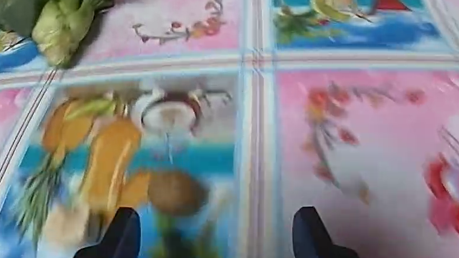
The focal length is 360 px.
Is the breadth of the small brown ball-shaped fruit near <177, 193> smaller than 5 cm?
=> Yes
Find the distance between the small brown ball-shaped fruit near <177, 193> and the camera.
=> 16.4 cm
